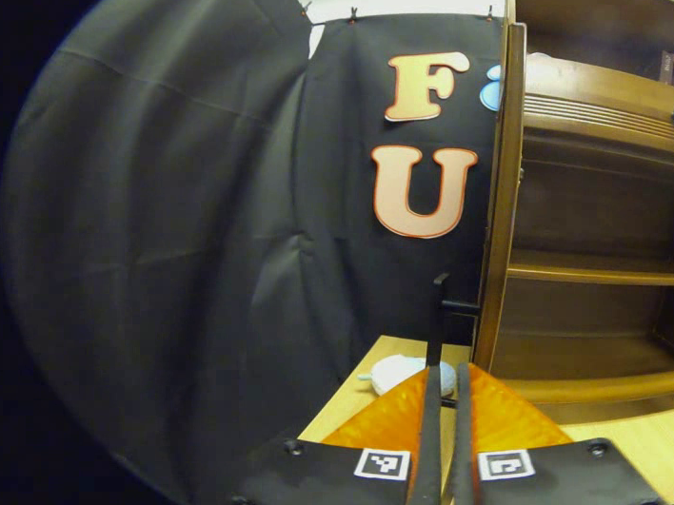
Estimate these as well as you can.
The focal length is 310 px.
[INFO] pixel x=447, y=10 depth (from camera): 77.7 centimeters
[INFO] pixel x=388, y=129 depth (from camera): 91.3 centimeters
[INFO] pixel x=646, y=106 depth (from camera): 20.5 centimeters
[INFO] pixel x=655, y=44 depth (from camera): 27.8 centimeters
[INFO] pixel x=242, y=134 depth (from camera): 74.7 centimeters
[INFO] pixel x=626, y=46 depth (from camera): 37.5 centimeters
